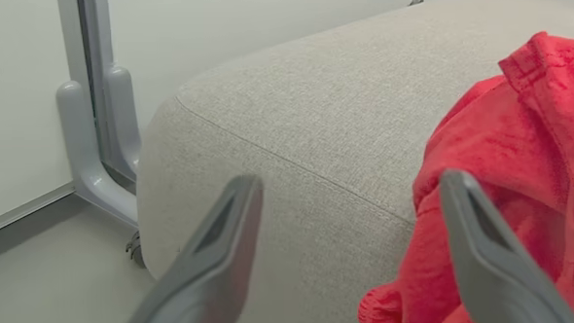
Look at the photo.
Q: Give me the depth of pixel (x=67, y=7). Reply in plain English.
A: The depth is 68.3 cm.
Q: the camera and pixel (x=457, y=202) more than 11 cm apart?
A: no
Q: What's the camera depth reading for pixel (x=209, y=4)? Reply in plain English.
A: Roughly 86.5 cm from the viewpoint.
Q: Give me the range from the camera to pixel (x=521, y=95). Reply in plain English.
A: 19.7 cm, roughly.
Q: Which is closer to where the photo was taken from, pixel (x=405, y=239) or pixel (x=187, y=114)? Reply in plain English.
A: Closer: pixel (x=405, y=239)
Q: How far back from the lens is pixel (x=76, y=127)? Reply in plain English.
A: The camera is 76.3 cm from pixel (x=76, y=127).
